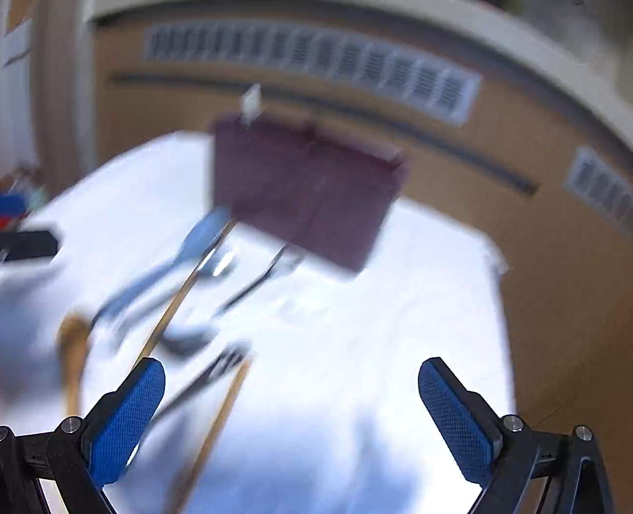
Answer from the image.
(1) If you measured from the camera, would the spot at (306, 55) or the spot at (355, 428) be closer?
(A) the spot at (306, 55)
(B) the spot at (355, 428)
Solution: B
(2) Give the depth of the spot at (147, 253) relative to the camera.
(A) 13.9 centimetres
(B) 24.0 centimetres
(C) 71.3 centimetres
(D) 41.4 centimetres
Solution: B
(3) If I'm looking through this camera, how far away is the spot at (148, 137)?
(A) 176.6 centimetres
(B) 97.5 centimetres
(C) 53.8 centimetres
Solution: C
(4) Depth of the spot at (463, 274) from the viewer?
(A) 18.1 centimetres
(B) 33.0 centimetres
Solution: B
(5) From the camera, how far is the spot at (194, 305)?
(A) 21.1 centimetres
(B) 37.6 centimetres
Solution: A
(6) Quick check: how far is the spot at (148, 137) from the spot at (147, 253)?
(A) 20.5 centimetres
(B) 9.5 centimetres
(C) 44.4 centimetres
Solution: C
